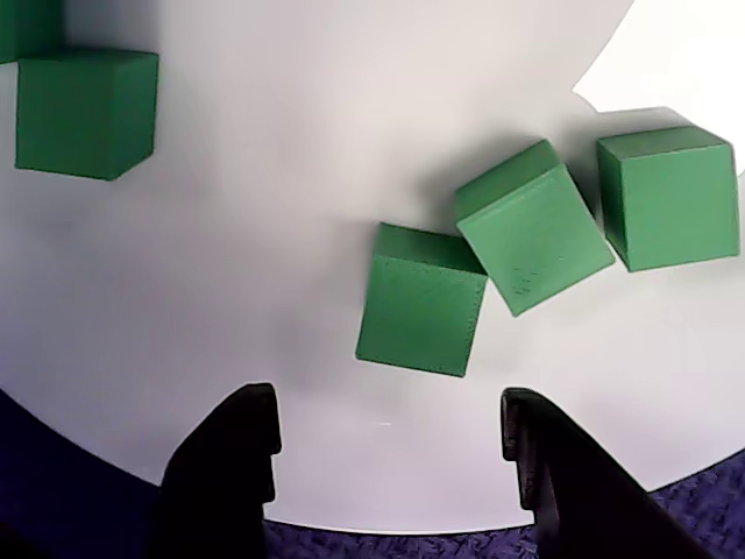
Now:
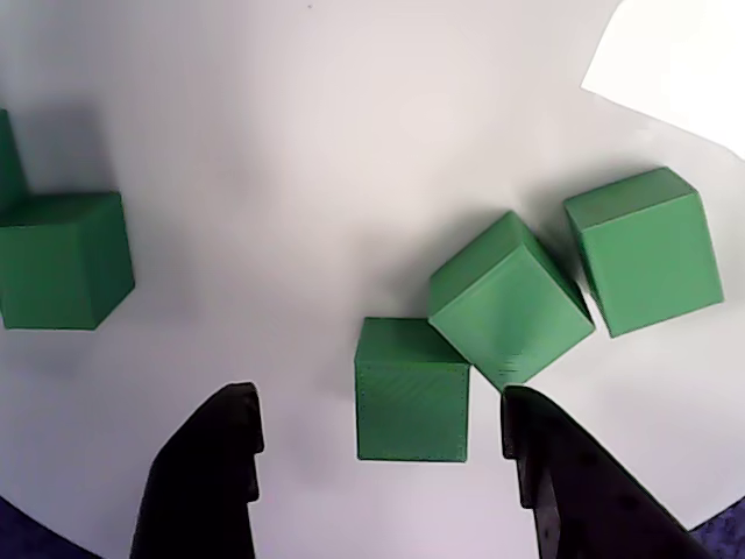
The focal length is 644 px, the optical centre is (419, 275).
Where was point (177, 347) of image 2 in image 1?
[180, 224]
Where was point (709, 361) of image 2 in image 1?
[700, 329]
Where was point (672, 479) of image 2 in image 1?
[647, 446]
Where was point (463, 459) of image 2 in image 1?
[462, 374]
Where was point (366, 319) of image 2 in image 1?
[381, 224]
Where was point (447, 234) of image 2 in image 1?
[478, 152]
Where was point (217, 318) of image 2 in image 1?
[229, 199]
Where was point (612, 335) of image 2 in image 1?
[630, 270]
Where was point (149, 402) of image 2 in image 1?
[135, 281]
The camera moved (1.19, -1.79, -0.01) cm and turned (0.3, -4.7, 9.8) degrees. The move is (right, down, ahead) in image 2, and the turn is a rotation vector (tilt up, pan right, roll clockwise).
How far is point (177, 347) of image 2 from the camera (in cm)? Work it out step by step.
In image 1: (180, 224)
Lens distortion: too large to triangulate
Depth ≈ 13.1 cm
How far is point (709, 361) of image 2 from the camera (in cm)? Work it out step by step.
In image 1: (700, 329)
Lens distortion: too large to triangulate
Depth ≈ 12.7 cm
